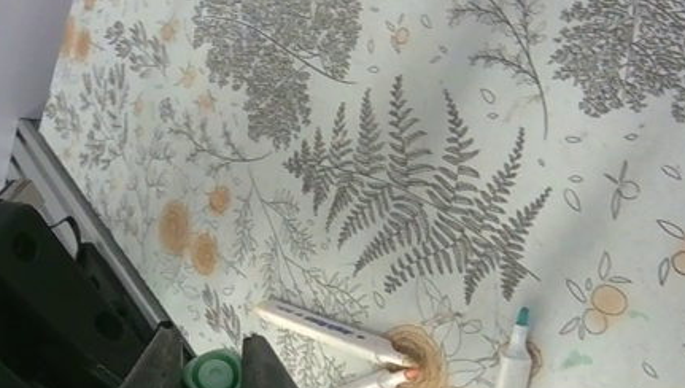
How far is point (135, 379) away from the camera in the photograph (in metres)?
0.104

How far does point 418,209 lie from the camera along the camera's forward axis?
0.339 metres

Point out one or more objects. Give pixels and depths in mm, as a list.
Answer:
- green cap [212,385]: 118 mm

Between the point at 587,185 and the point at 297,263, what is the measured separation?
163 millimetres

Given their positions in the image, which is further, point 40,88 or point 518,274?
point 40,88

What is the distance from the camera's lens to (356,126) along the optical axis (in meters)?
0.369

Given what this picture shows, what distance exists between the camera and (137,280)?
1.664 ft

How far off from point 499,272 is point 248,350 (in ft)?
0.664

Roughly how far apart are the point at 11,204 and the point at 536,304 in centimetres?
21.1

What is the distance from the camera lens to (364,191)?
14.24 inches

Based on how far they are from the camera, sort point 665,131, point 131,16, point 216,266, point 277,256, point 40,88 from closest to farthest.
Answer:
point 665,131
point 277,256
point 216,266
point 131,16
point 40,88

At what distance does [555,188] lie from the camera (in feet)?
0.971

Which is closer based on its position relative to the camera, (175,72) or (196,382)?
(196,382)

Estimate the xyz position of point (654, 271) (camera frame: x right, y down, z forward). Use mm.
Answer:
(110, 29, 269)

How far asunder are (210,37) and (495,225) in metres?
0.242

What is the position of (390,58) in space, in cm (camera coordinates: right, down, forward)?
(2.2, -6.6, 35.7)

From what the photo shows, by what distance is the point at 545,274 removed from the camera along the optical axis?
0.969ft

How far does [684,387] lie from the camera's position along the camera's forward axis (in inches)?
10.18
